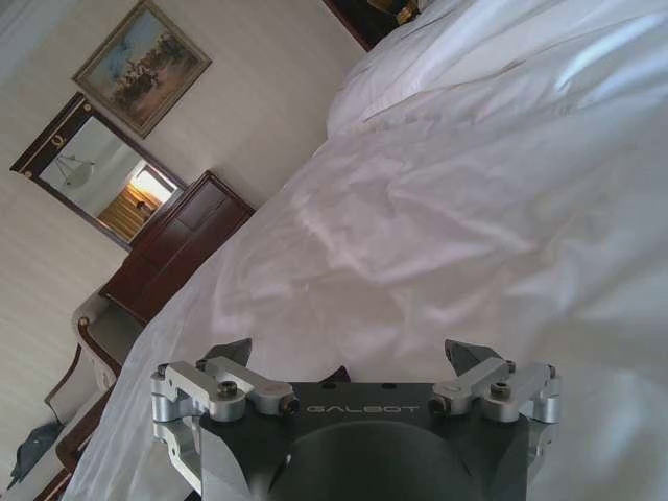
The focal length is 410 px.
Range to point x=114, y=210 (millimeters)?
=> 3148 mm
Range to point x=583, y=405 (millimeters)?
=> 194 mm
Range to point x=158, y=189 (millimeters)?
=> 3189 mm
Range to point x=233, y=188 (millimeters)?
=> 3333 mm
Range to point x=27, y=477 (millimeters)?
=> 2868 mm
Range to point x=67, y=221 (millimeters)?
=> 3115 mm
